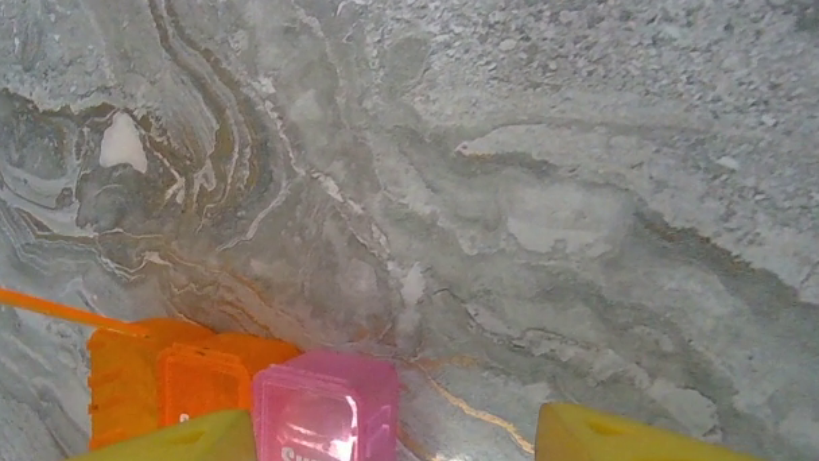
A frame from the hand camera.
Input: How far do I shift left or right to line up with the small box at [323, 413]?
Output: Left: 0.015 meters.
